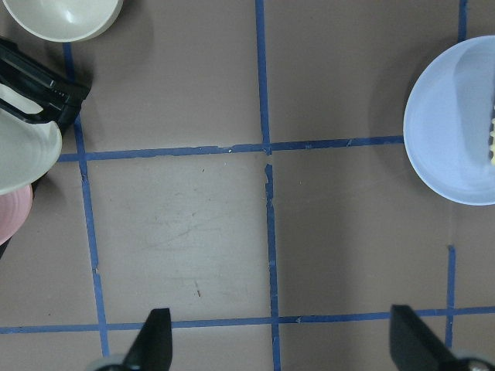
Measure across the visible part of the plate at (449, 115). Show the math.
Actual size: about 17.9 cm
Edges: (449, 49), (449, 199)
Size in pixels = 199 - 49 = 150 px
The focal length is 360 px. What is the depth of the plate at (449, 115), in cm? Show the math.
Distance = focal length * actual size / size in pixels = 360 * 17.9 / 150 = 43.0 cm
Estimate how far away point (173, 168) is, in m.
0.467
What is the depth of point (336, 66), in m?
0.444
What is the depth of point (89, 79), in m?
0.450
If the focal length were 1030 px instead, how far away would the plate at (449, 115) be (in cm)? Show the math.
Distance = focal length * actual size / size in pixels = 1030 * 17.9 / 150 = 122.9 cm
